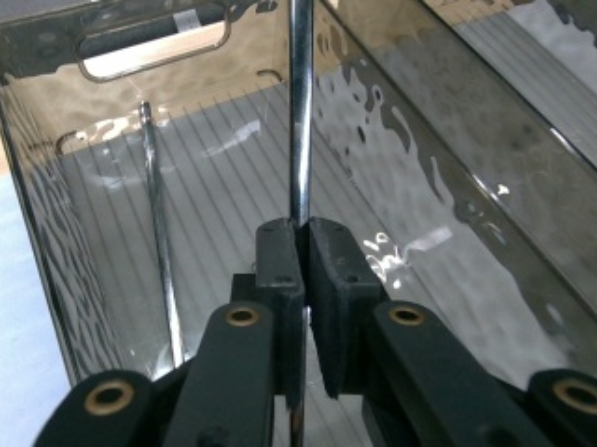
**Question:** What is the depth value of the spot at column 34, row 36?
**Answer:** 18.0 cm

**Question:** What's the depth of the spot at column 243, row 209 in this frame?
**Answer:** 22.3 cm

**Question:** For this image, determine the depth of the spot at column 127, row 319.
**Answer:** 18.8 cm

